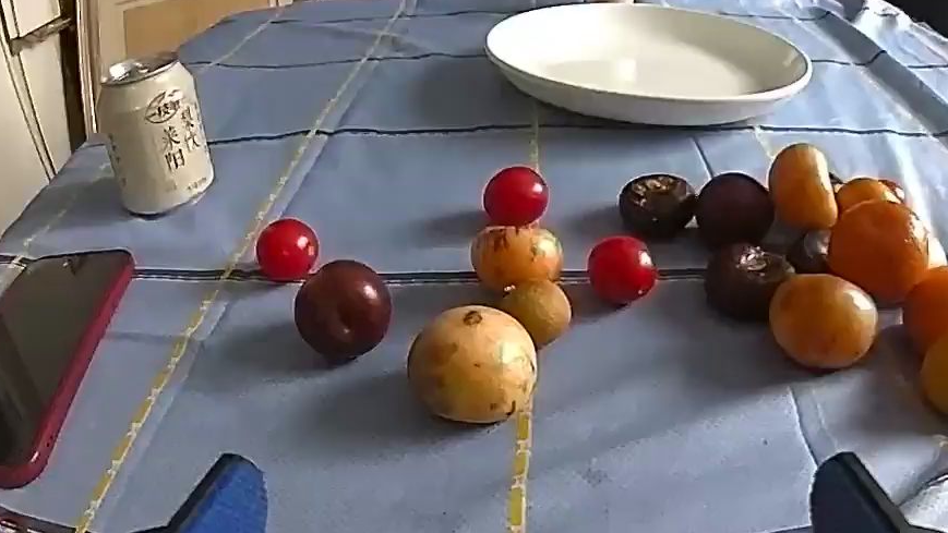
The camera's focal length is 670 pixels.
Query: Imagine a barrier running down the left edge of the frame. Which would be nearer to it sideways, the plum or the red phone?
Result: the red phone
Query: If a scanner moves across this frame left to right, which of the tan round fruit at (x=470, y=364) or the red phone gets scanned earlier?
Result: the red phone
